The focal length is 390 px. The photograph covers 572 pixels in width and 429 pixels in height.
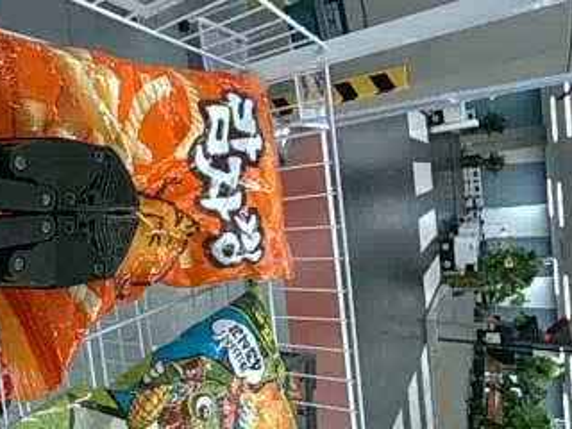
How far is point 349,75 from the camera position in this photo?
1.94 meters

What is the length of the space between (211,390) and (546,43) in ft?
6.35

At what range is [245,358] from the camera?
273mm

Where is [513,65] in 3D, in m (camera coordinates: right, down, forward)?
(0.960, -0.631, 1.670)

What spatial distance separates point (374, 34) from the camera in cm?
29.2

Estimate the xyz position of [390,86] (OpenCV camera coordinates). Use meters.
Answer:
(0.501, -0.616, 1.885)

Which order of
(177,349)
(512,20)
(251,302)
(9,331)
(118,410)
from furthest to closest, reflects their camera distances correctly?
(512,20)
(251,302)
(177,349)
(118,410)
(9,331)

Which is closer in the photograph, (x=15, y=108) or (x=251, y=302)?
(x=15, y=108)

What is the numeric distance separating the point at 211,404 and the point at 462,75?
1883 millimetres

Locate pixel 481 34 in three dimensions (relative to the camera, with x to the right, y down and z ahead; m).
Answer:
(0.842, -0.776, 1.698)

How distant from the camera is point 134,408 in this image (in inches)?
7.56

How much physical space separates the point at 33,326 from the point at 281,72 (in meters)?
0.27

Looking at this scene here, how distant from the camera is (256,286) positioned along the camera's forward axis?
33.3 cm

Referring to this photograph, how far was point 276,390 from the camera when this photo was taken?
0.30 metres

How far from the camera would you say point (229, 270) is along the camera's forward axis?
0.845ft

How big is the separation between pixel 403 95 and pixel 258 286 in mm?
1778

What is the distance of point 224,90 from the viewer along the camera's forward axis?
0.844 feet

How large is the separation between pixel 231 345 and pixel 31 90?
0.19 m

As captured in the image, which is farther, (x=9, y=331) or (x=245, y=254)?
(x=245, y=254)

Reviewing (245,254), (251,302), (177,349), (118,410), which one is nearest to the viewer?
(118,410)

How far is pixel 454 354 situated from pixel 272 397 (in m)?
6.51

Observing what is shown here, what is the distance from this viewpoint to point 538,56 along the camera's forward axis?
5.347 ft

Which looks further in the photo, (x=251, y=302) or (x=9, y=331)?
(x=251, y=302)
